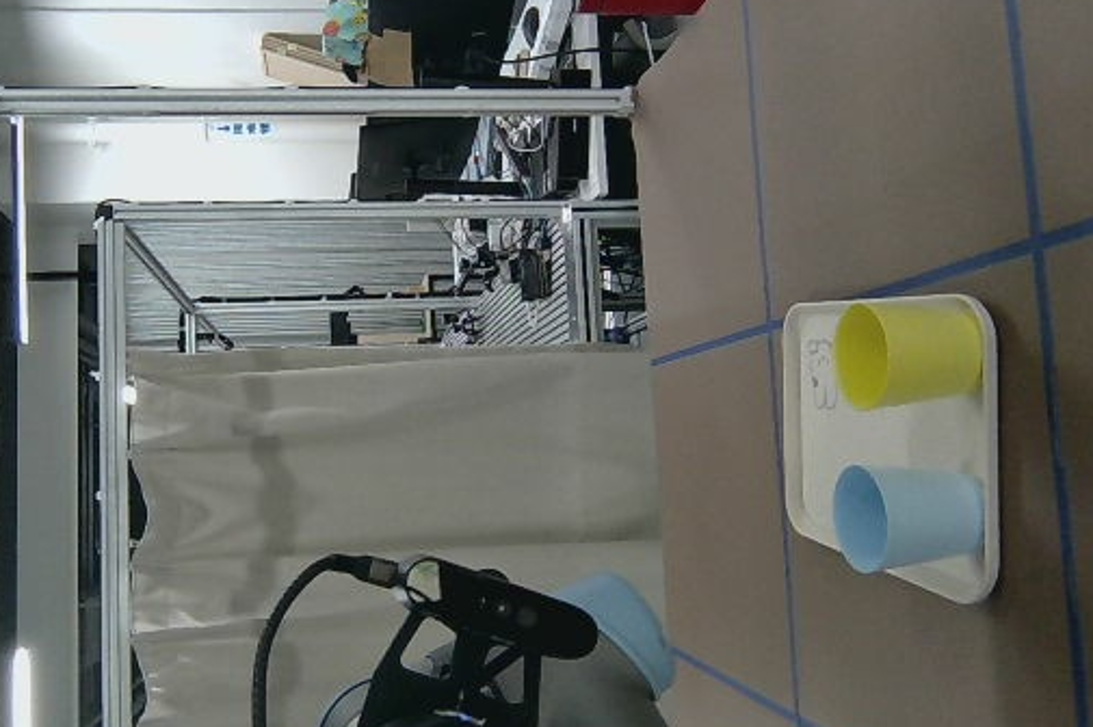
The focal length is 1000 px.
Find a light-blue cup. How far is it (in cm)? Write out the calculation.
Location: (897, 516)
Opposite edges: (909, 468), (909, 563)
Span in the image = 563 - 468 = 95 px
True span ≈ 6.5 cm
Depth = focal length · true span / span in the image = 1000 · 6.5 / 95 = 68.4 cm
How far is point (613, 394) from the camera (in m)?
1.974
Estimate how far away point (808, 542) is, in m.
0.966
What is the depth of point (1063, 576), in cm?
62.5
